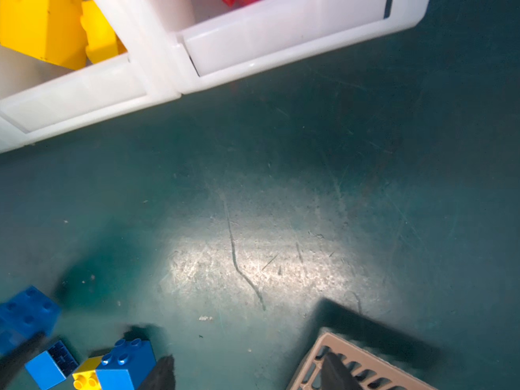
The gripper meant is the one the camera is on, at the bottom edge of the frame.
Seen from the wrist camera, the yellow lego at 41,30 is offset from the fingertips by 11 centimetres left.
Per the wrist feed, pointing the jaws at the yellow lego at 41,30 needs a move up.
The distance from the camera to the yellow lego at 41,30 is 15 centimetres.
